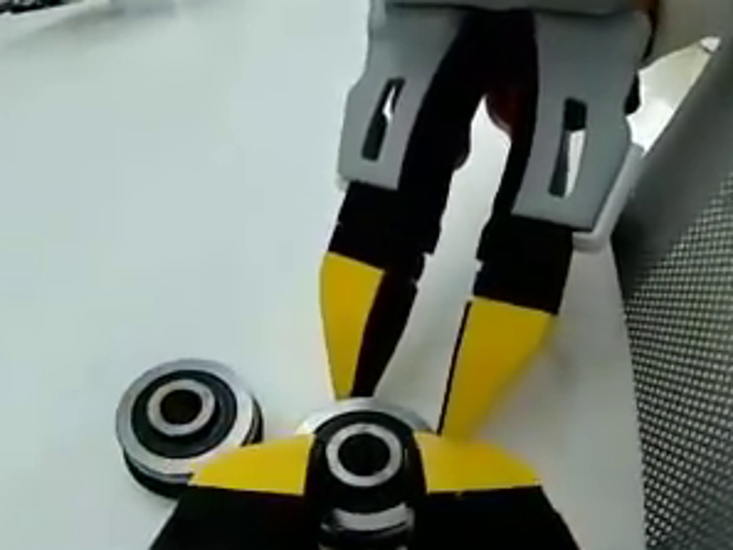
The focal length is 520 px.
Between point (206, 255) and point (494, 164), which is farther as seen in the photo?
point (494, 164)

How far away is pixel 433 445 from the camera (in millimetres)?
112

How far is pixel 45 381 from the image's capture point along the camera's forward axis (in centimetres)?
16.7

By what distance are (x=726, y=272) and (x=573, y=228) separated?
10.5 centimetres

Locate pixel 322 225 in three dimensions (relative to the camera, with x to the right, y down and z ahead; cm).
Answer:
(-2.1, -2.3, 24.3)

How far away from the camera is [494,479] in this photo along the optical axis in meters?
0.091

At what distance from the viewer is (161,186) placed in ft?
0.889

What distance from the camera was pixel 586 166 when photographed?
123mm

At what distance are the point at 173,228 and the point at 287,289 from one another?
0.246ft

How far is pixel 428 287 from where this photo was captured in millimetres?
210

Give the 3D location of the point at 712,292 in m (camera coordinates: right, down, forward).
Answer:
(0.139, 0.012, 0.178)

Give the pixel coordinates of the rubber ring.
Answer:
[134,432]

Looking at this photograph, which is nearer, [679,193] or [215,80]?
[679,193]

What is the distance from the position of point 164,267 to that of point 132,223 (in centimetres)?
4.4

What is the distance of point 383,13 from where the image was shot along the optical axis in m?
0.153

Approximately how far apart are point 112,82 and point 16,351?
335mm

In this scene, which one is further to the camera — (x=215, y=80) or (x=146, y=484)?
(x=215, y=80)

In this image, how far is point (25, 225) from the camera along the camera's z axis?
0.242m
